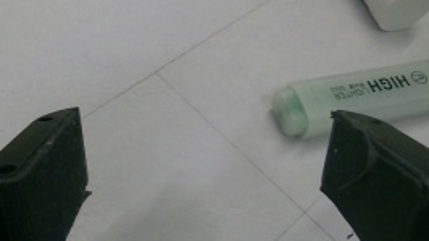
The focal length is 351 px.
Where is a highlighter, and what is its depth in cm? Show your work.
Location: (397, 89)
Edges: (395, 67), (403, 116)
Span in pixels = sqrt((403 - 395)^2 + (116 - 67)^2) = 50 px
True span: about 2.3 cm
Distance from the camera = focal length * true span / span in pixels = 351 * 2.3 / 50 = 16.1 cm
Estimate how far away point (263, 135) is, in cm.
15.4
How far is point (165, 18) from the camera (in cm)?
18.5
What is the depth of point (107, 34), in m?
0.179
